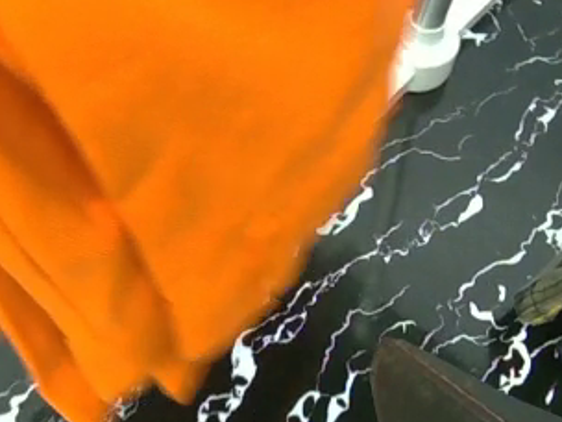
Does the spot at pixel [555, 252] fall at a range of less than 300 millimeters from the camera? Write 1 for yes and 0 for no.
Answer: 0
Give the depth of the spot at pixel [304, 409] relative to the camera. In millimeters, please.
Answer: 433
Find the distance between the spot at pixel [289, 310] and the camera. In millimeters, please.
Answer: 466
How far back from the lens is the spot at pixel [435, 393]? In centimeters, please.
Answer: 11.8
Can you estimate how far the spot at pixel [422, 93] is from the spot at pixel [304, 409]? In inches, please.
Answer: 10.3
